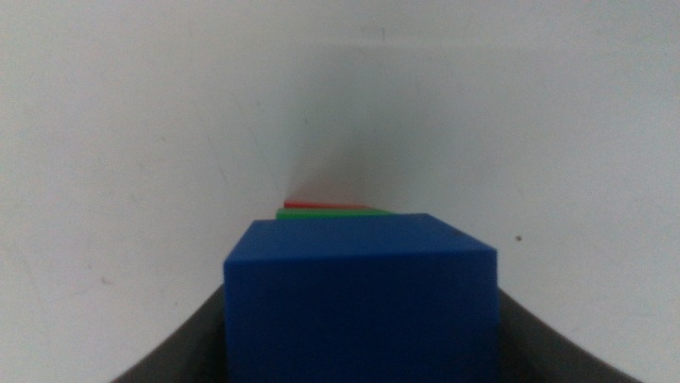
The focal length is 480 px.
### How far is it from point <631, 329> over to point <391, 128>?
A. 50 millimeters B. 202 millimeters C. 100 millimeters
B

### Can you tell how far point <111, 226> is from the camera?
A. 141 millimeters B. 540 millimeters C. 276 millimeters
C

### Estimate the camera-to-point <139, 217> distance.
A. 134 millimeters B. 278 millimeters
B

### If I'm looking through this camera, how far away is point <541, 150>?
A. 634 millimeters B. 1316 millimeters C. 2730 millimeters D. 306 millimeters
D

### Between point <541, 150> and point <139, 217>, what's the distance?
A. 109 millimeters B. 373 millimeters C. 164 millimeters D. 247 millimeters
D

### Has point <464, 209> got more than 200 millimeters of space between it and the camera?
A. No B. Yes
B

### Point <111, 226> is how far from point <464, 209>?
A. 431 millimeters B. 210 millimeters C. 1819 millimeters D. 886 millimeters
B

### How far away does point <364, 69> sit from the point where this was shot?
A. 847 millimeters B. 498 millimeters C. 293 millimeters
C

